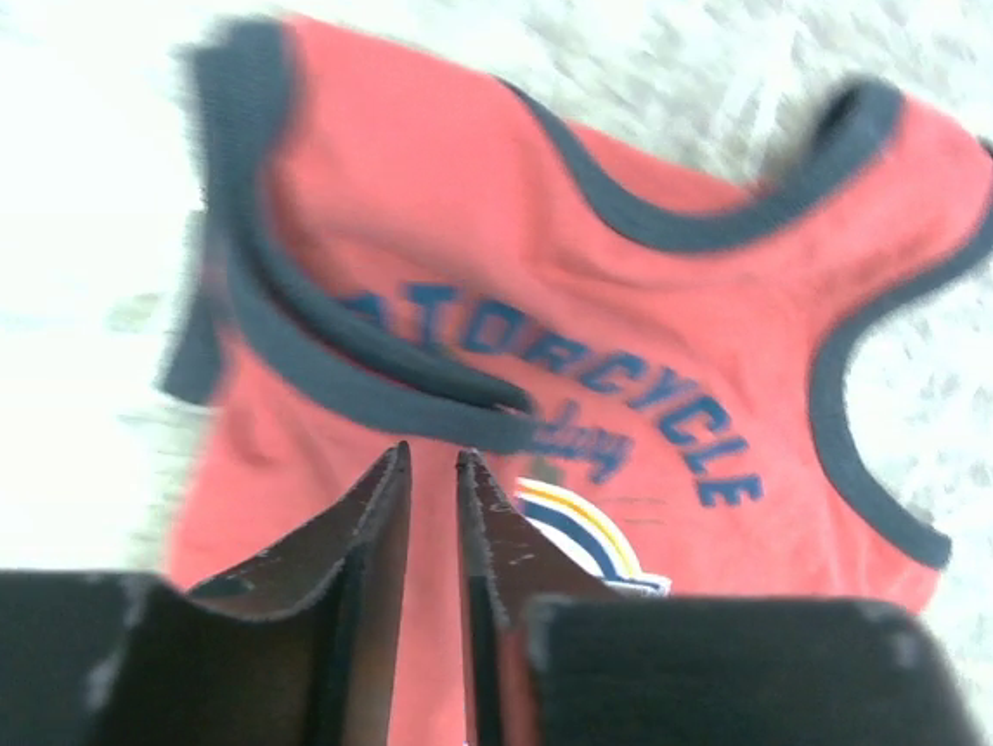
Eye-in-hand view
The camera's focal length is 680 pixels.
The neckline at pixel (x=856, y=124) lies roughly 200 millimetres from the fingertips.
